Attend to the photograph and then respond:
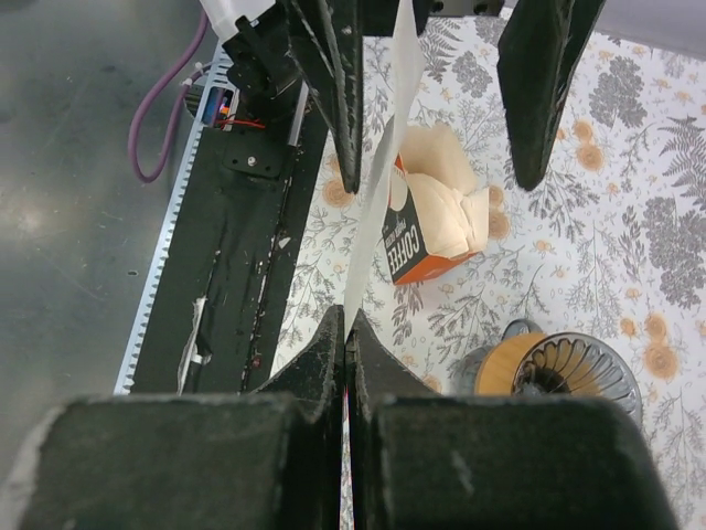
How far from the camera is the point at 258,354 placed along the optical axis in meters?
0.478

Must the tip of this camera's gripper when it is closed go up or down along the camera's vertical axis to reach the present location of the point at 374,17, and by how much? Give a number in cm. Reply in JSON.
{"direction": "up", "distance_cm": 12.3}

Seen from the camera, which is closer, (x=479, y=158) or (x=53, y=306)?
(x=53, y=306)

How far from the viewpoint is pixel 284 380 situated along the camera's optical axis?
87mm

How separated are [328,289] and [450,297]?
5.78 inches

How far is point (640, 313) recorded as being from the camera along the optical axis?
0.544 m

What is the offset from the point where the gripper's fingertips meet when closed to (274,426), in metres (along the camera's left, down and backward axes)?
(0.004, -0.005, 0.116)

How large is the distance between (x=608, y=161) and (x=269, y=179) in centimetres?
46.2

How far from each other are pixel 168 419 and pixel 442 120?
59.7 centimetres

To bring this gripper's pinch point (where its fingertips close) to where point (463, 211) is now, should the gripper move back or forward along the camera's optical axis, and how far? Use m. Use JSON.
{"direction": "forward", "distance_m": 0.279}

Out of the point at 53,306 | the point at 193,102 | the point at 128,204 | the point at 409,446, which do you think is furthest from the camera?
the point at 193,102

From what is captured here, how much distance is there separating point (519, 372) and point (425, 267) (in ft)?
0.447

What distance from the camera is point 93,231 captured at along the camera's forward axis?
0.481 m

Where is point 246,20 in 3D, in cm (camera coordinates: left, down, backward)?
(9.5, -22.4, -39.0)

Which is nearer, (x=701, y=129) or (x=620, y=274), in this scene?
(x=620, y=274)

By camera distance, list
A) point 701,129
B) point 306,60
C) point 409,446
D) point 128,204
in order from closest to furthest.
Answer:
point 409,446
point 306,60
point 128,204
point 701,129

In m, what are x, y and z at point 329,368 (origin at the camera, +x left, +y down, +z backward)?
(0.005, 0.022, -0.092)

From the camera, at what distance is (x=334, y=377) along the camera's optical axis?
3.52 inches

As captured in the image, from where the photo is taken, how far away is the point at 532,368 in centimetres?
37.1

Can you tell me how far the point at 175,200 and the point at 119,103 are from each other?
145 millimetres

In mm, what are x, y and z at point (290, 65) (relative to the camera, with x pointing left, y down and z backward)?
(60, -199, -427)

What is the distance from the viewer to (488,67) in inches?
23.86

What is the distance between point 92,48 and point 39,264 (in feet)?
0.916

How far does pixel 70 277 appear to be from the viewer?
466mm

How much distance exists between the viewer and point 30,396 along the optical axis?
0.434 meters

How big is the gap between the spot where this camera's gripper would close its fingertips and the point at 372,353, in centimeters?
4.9

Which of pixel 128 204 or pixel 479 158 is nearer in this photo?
pixel 128 204
